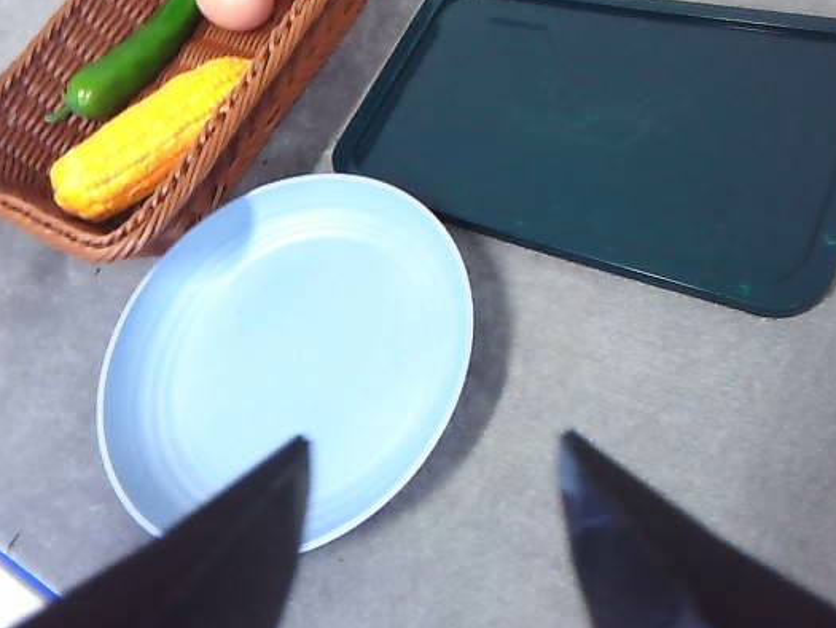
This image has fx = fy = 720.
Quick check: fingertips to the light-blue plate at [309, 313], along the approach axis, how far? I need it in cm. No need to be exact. 24 centimetres.
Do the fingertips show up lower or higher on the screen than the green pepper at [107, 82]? Lower.
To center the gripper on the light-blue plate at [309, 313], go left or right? Left.
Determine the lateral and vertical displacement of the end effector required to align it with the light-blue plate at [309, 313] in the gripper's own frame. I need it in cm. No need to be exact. Left 7 centimetres; down 8 centimetres.
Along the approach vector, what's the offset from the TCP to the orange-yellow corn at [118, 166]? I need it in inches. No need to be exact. 12 inches.
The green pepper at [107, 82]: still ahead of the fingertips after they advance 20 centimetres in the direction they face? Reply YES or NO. YES.
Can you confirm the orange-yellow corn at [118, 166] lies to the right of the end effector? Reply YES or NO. NO.
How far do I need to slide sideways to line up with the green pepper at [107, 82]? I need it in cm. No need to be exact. Left 21 centimetres.
